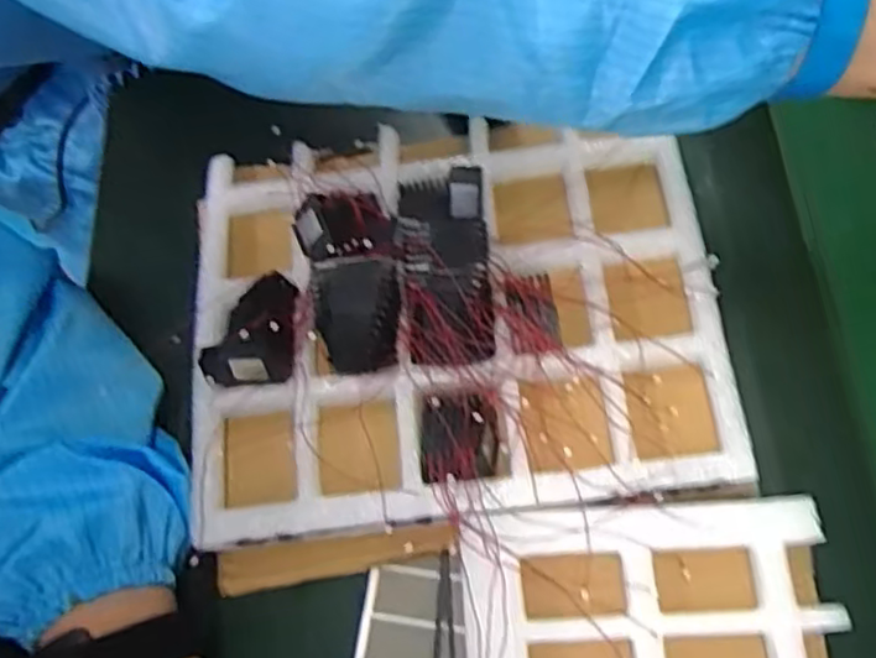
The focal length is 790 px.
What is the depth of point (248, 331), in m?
0.361
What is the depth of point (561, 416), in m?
0.365
